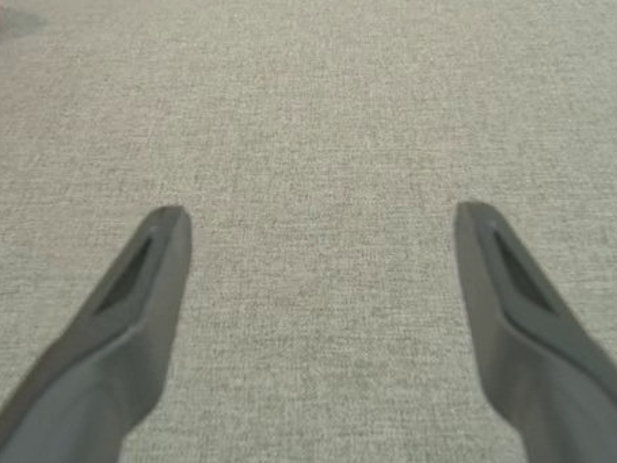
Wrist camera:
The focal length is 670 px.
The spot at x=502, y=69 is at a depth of 289 mm.
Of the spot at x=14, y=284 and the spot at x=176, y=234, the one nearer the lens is the spot at x=176, y=234.
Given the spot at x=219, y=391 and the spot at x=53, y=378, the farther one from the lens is the spot at x=219, y=391.
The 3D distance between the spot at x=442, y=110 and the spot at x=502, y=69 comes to 42 mm.
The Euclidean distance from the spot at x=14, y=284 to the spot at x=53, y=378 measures 154 mm.
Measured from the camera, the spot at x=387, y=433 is 179 mm away.
